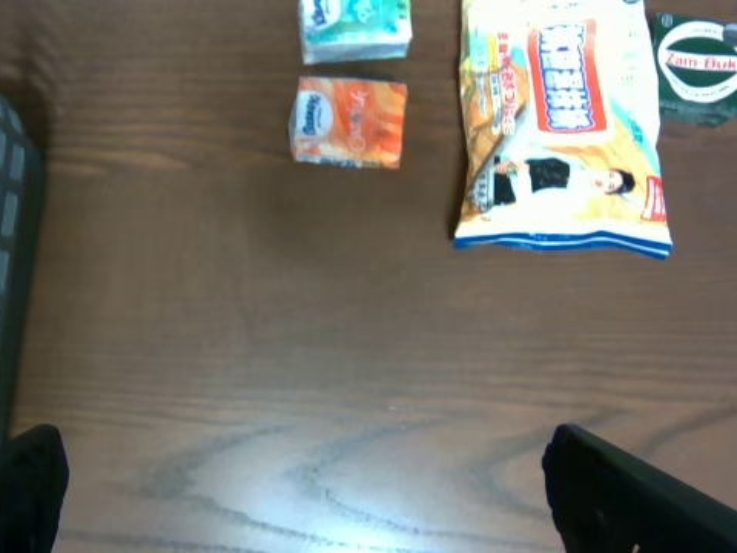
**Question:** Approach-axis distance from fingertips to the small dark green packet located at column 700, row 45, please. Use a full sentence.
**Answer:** The forward offset of the small dark green packet located at column 700, row 45 from the gripper's fingertips along the approach axis is 11.3 inches.

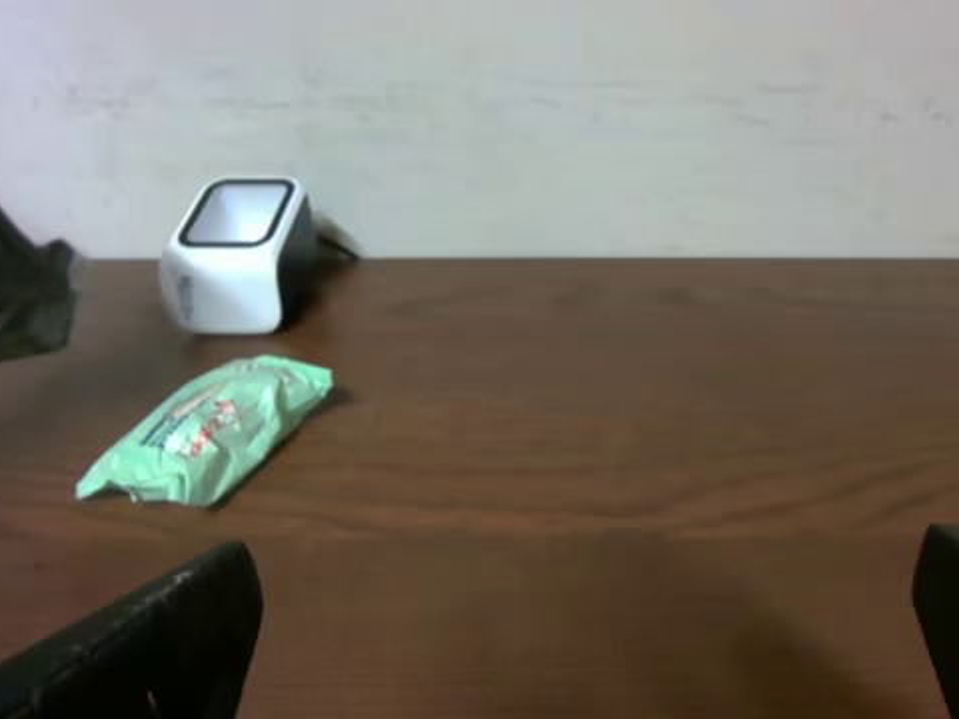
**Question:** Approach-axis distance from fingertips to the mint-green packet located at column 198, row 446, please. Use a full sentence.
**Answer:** The forward offset of the mint-green packet located at column 198, row 446 from the gripper's fingertips along the approach axis is 8.2 inches.

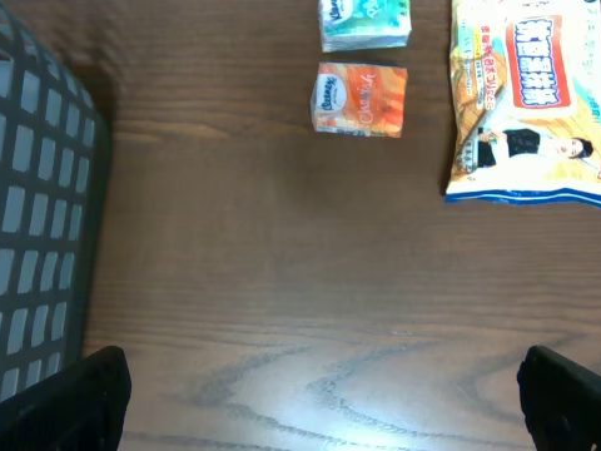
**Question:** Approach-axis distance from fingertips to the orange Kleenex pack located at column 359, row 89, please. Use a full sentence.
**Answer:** The forward offset of the orange Kleenex pack located at column 359, row 89 from the gripper's fingertips along the approach axis is 10.6 inches.

